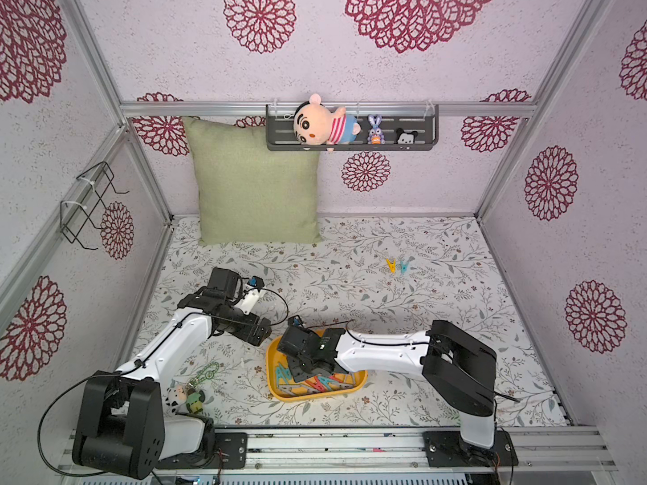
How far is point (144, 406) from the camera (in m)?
0.414
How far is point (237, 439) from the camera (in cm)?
76.9
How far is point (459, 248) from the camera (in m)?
1.143
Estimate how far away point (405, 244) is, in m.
1.160
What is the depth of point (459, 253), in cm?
113.2
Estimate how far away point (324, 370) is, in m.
0.629
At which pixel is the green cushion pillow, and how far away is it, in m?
(279, 187), 1.001 m
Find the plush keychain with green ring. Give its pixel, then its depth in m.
(187, 393), 0.824 m
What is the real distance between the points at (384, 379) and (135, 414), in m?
0.627
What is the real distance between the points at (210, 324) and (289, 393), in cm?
34.7
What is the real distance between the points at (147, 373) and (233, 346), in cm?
47.7
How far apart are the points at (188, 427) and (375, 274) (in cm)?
68.7
